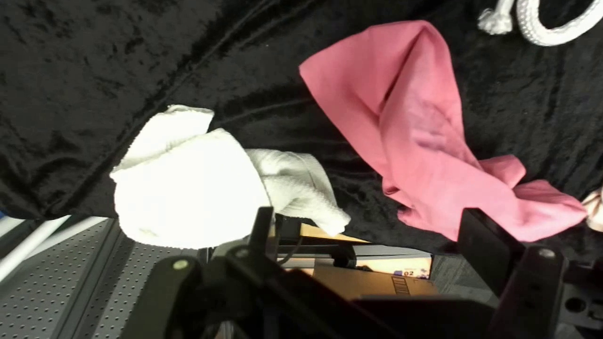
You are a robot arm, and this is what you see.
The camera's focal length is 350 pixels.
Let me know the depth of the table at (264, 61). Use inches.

It's 12.3 inches away.

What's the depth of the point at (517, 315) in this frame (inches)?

The depth is 3.1 inches.

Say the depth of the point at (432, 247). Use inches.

It's roughly 16.6 inches from the lens.

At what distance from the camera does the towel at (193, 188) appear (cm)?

Maybe 30.5 centimeters.

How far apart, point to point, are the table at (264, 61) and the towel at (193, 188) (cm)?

Roughly 13.0 centimeters in a straight line.

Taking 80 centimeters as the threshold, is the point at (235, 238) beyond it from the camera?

No.

